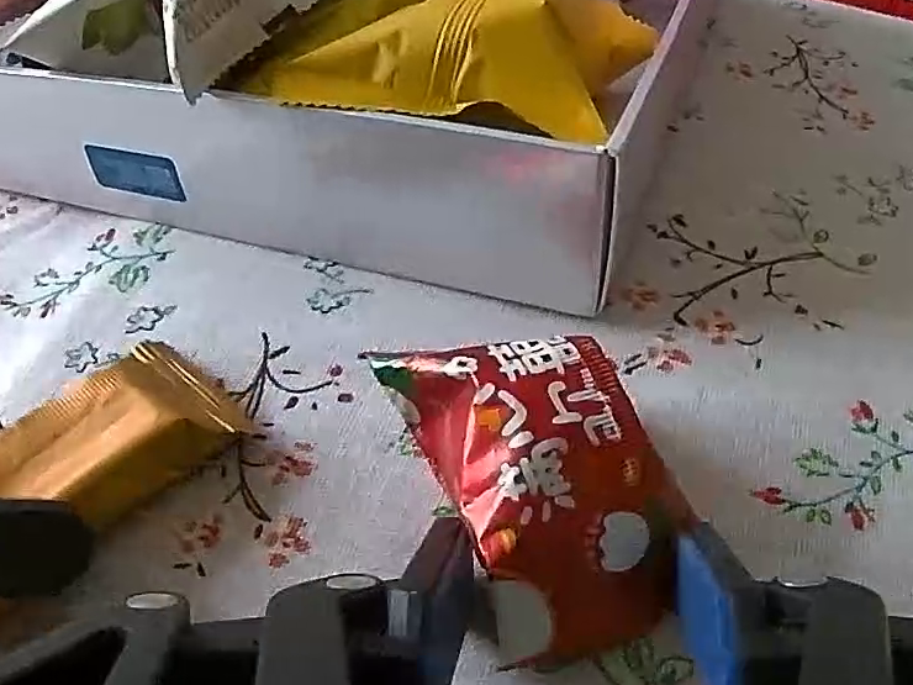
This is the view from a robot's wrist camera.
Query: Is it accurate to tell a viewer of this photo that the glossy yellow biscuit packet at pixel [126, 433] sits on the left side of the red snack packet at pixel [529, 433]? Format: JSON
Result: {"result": "yes"}
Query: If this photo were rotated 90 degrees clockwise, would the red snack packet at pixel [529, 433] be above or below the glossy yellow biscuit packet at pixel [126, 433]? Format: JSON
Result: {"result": "below"}
